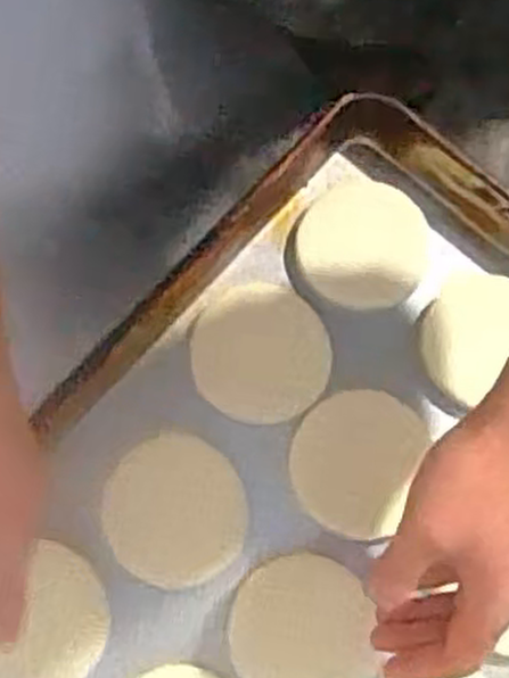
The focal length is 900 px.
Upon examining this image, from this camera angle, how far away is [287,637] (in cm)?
59.4

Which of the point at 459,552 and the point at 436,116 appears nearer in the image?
the point at 459,552

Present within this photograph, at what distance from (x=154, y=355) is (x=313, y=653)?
218 mm

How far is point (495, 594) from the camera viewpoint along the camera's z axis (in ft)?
1.508

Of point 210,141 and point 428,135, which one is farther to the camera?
point 210,141

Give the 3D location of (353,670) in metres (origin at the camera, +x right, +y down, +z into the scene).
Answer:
(0.061, 0.207, 0.588)

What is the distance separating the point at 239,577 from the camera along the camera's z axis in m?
0.605

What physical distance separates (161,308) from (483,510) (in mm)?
246

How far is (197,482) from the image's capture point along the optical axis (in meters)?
0.619

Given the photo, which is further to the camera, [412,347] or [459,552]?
[412,347]

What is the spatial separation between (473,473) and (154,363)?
24.2cm

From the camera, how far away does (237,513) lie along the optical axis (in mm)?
617

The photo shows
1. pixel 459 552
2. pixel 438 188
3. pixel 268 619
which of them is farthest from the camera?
pixel 438 188

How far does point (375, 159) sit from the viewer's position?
68.7 cm

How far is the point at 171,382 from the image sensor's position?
2.063ft

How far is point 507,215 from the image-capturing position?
0.648 meters

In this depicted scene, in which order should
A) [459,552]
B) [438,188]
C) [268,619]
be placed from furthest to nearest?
[438,188] > [268,619] > [459,552]

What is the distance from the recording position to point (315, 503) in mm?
620

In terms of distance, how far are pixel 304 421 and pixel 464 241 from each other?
0.181 metres

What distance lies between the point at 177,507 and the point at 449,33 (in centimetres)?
36.1

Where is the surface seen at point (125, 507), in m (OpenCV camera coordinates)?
(-0.086, 0.112, 0.607)

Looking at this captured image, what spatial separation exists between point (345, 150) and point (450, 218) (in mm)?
94

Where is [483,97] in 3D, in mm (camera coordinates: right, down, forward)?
(150, -159, 597)
